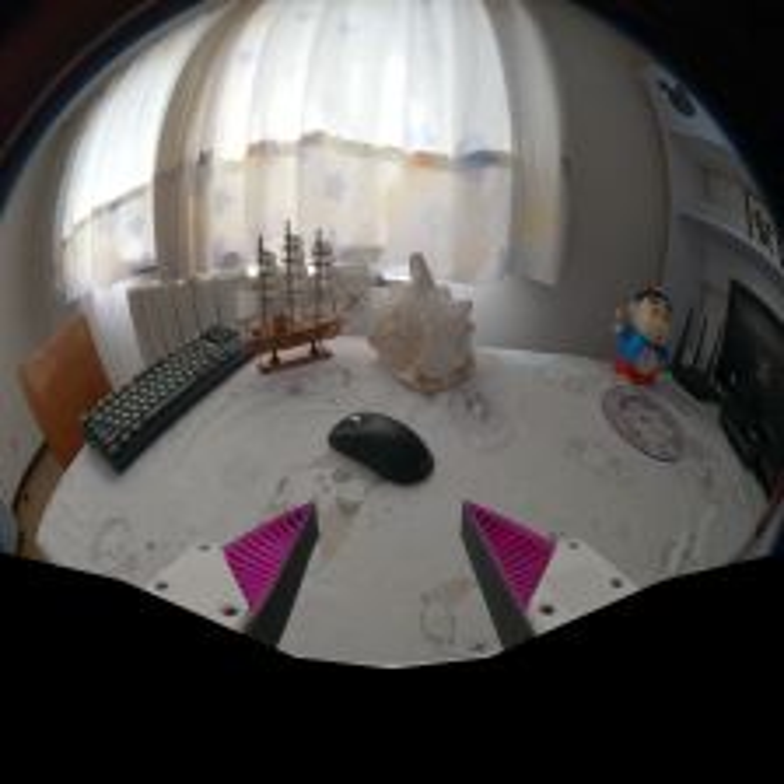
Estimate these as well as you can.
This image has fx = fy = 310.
Where in the image can you see a black mouse?
Answer: (383, 446)
Locate a model ship and estimate the distance from the camera (metres).
Answer: (299, 295), 0.441 m
Point to a black keyboard.
Answer: (166, 393)
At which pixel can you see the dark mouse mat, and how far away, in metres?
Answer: Not in frame.
